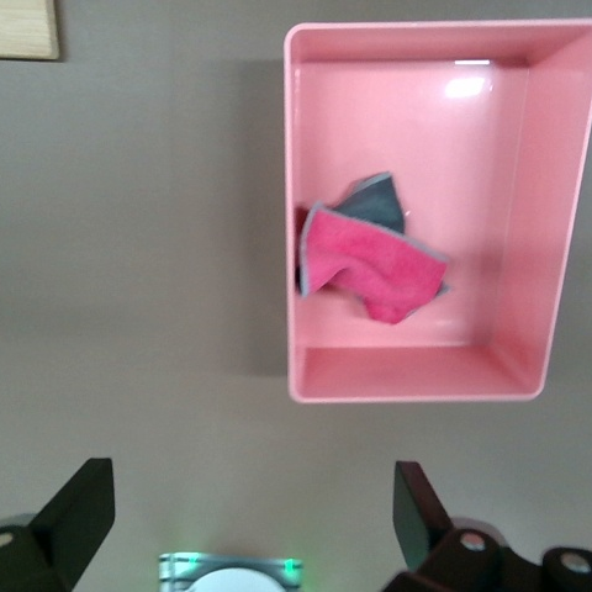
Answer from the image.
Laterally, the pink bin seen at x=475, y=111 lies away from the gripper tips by 19.4 centimetres to the right.
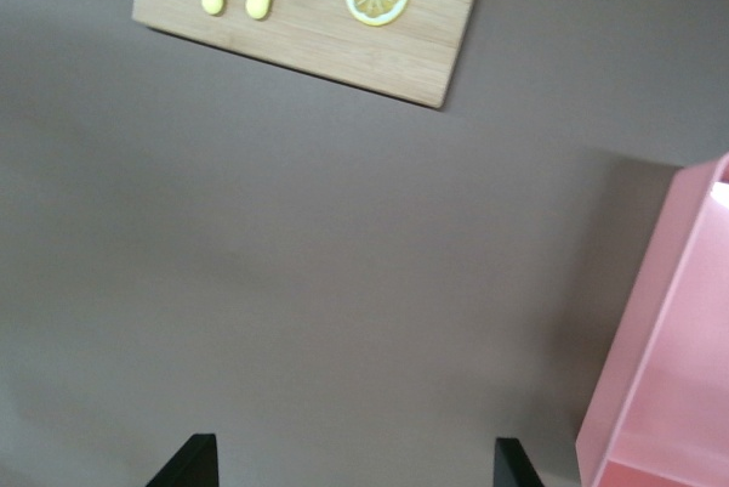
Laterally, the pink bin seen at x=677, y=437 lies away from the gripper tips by 30.2 centimetres to the right.
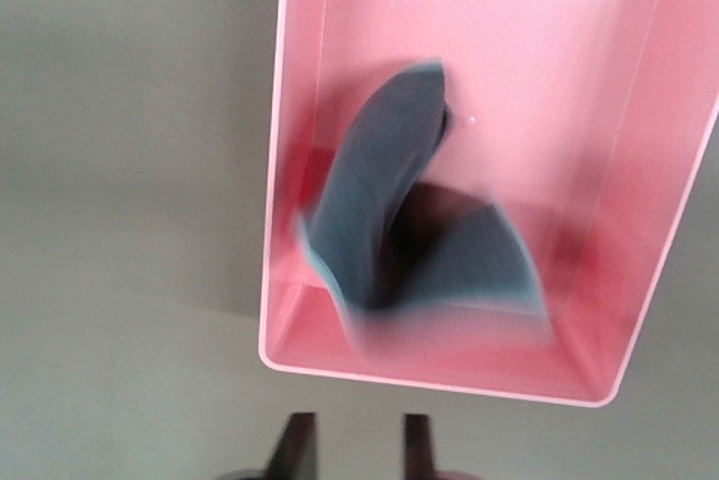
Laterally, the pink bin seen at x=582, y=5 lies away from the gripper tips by 13.3 centimetres to the right.
